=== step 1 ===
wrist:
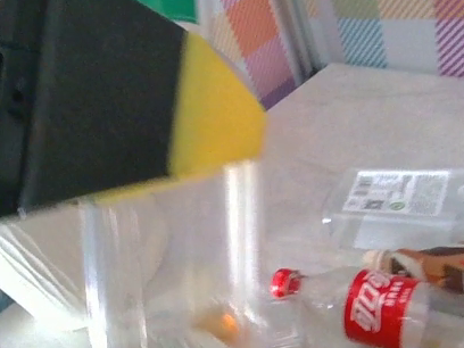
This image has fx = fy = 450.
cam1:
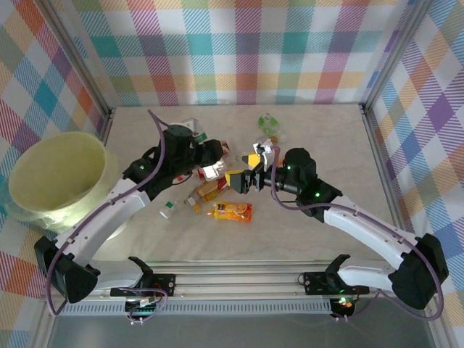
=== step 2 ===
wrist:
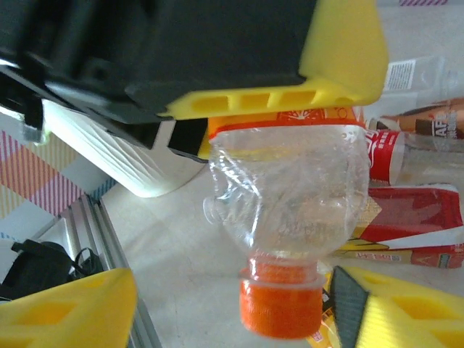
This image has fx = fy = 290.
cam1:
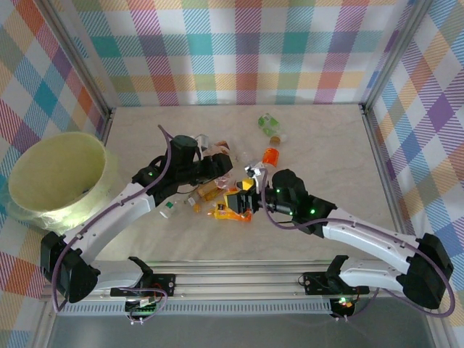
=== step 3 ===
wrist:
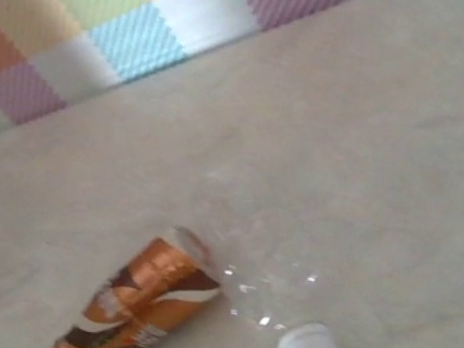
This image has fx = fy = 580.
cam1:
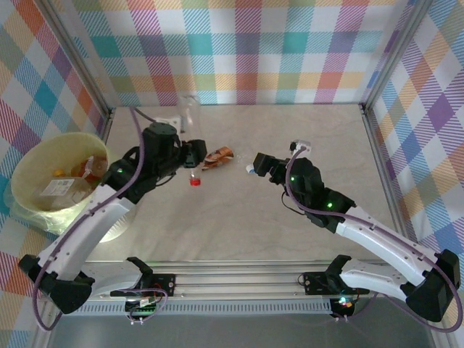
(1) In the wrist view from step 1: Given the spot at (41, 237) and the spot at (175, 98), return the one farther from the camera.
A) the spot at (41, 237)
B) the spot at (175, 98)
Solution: A) the spot at (41, 237)
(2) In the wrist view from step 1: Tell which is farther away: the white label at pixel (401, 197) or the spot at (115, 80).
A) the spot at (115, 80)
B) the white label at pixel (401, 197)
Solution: B) the white label at pixel (401, 197)
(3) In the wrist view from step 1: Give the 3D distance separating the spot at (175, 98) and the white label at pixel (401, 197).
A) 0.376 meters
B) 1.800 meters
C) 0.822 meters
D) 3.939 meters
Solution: A) 0.376 meters
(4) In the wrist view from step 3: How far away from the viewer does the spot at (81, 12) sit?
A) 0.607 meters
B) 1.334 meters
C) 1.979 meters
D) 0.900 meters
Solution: A) 0.607 meters
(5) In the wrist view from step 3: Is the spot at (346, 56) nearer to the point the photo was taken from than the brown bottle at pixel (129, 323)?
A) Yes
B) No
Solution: B) No
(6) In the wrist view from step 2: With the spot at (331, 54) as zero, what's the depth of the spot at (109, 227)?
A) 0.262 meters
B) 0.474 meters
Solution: B) 0.474 meters
